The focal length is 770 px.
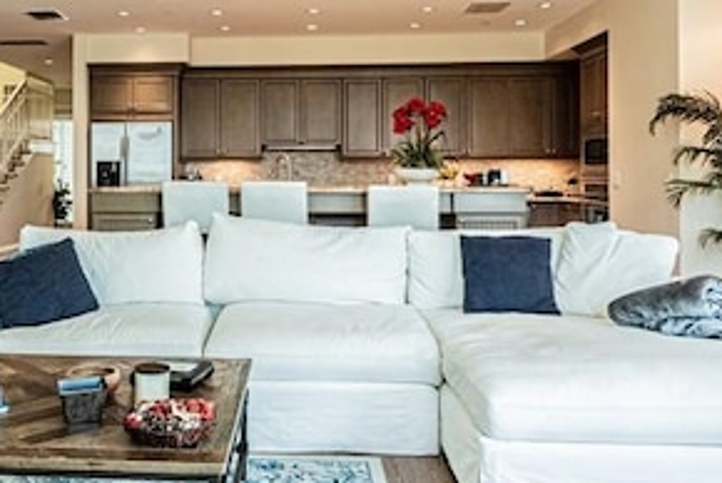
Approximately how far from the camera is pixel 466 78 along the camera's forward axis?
8903 mm

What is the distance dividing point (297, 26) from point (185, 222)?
14.7 ft

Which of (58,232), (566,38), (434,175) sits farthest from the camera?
(566,38)

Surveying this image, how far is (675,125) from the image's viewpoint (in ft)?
19.5

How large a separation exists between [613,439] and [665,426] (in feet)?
0.53

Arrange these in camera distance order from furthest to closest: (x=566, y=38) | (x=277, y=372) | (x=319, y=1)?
(x=566, y=38) → (x=319, y=1) → (x=277, y=372)

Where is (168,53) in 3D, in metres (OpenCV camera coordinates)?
(-2.20, -2.14, 8.41)

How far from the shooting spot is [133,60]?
834cm

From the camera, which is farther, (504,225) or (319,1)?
(319,1)

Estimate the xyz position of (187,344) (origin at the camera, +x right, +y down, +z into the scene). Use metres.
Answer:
(-0.73, 0.43, 3.19)

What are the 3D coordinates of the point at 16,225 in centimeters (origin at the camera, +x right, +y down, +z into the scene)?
(-476, -21, 1010)

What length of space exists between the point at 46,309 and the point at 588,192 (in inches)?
245

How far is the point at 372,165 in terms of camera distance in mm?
9065

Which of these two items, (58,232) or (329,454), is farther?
(58,232)

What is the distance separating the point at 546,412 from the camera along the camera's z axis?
8.54 ft

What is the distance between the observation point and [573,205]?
8.72 metres

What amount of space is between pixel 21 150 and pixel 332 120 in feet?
15.5

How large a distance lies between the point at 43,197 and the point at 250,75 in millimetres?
4276

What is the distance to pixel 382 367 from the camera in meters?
3.22

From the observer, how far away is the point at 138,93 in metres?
8.43

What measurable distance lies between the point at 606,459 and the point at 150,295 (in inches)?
86.1

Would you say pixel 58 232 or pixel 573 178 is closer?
pixel 58 232

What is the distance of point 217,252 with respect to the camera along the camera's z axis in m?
3.94
